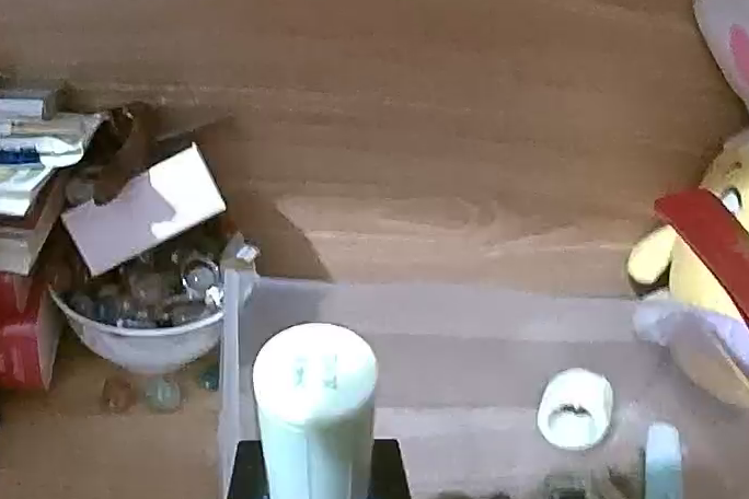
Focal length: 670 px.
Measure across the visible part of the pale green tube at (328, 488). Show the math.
Real size ≈ 1.5 cm
Opposite edges: (267, 485), (368, 491)
Size in the image = √((368 − 267)² + (491 − 485)²) = 101 px
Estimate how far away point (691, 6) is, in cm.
35.6
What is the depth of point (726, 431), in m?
0.300
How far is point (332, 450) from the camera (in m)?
0.088
